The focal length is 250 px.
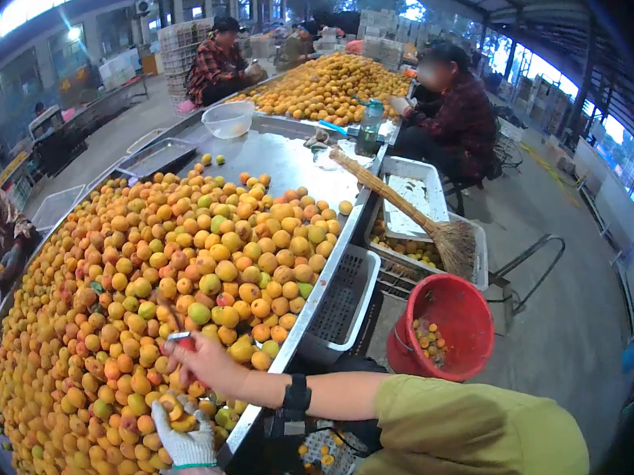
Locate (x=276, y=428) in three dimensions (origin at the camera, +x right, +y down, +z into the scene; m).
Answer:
(-0.049, 0.257, 0.253)

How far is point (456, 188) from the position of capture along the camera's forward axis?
129.5cm

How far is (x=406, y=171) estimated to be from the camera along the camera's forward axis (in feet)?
3.340

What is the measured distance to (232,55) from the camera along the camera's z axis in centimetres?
148.6

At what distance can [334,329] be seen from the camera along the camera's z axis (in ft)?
2.914

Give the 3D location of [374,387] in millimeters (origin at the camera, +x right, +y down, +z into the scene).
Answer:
(82, 205, 286)

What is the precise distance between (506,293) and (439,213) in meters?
0.724

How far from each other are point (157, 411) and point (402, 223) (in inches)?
37.08

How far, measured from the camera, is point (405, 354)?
649 mm

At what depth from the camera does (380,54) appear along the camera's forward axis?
2364 millimetres

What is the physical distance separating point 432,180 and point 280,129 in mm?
724

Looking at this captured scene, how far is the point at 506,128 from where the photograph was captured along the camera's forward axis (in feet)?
4.653

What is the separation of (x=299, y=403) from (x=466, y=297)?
69.3cm

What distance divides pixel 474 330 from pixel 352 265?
51.9 centimetres

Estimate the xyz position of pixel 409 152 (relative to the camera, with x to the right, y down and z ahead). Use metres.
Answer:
(0.472, -0.426, 1.129)

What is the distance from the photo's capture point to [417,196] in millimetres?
995

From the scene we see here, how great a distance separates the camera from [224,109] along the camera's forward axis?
105.6 centimetres
